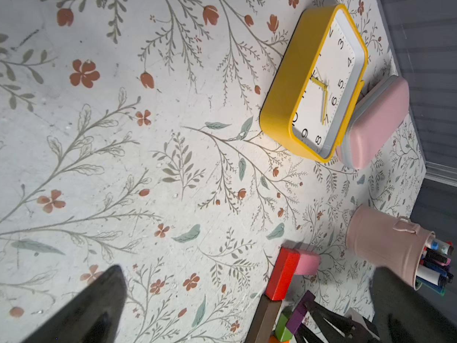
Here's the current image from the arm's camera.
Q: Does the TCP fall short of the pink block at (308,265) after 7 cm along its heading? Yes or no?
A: Yes
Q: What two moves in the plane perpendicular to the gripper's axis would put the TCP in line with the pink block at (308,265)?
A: Right: 8.3 cm / down: 22.4 cm
